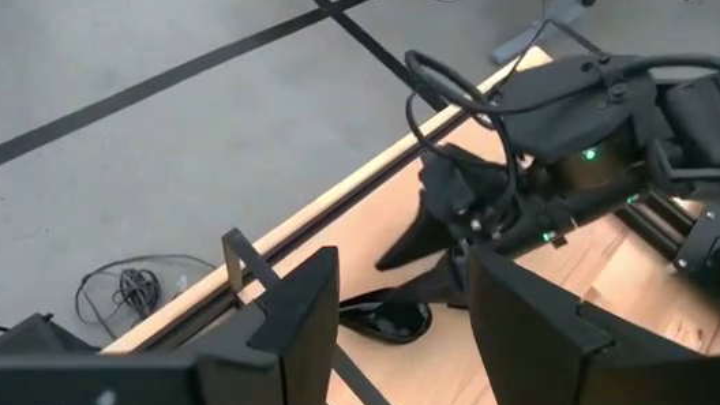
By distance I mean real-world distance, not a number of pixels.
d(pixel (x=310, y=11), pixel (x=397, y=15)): 408 millimeters
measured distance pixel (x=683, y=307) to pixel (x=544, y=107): 440 millimeters
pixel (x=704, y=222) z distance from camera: 567 millimeters
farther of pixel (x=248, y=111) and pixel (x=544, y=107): pixel (x=248, y=111)
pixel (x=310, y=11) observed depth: 1906 millimeters
